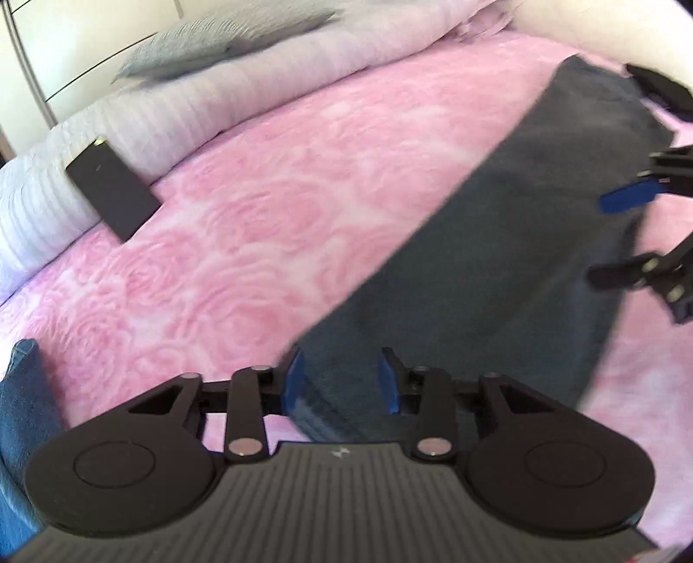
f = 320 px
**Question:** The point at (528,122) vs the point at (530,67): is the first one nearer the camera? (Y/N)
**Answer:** Y

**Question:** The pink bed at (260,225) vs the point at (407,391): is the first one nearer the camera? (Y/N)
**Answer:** N

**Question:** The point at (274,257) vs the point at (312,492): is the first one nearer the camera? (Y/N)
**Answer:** N

